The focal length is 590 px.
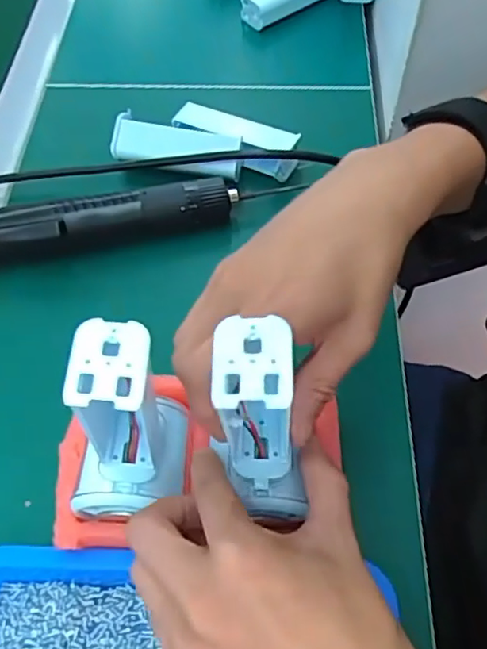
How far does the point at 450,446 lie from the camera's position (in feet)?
1.515

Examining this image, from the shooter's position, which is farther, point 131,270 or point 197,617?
point 131,270

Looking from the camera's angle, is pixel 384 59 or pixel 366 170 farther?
pixel 384 59

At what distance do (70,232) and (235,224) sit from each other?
123 mm

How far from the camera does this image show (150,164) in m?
0.450

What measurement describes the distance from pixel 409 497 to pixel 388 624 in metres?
0.109

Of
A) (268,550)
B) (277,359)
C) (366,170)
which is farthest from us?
(366,170)

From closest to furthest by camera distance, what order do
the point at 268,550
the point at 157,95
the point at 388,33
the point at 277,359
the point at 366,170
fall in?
the point at 277,359 < the point at 268,550 < the point at 366,170 < the point at 157,95 < the point at 388,33

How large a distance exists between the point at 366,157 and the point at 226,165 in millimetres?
190

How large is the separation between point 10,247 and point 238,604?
30.3 centimetres

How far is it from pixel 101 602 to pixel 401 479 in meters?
0.169

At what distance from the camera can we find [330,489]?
0.845ft

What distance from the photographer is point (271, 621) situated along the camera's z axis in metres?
0.204

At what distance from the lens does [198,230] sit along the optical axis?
428 millimetres

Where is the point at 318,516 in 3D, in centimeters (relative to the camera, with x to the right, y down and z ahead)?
(3.1, 8.1, 24.8)

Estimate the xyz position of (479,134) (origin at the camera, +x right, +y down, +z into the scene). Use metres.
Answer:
(0.113, -0.091, 0.285)

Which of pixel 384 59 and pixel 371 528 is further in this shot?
pixel 384 59

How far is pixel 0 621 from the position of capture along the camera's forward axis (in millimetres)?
293

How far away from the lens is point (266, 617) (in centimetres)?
20.5

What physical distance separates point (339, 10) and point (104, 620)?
0.588 m

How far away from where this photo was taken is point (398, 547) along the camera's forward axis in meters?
0.303

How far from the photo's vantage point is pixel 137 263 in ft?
1.444

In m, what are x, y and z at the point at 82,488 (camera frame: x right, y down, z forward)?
(-0.078, 0.078, 0.278)
